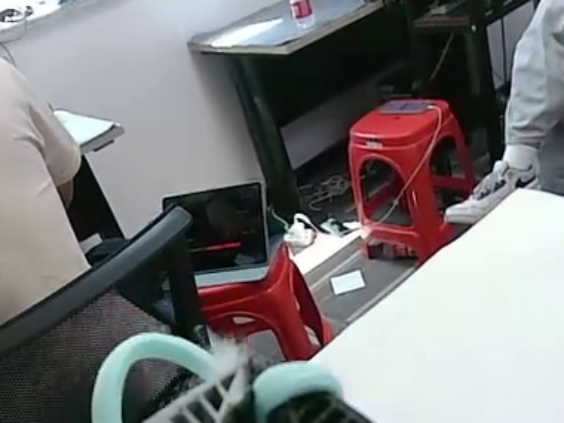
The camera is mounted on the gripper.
The image puts pixel column 563, row 392 at a depth of 569 mm.
The range from the camera to pixel column 177, row 24 is 2703 mm.
By my estimate, pixel column 548, row 419 is 547 mm from the camera.
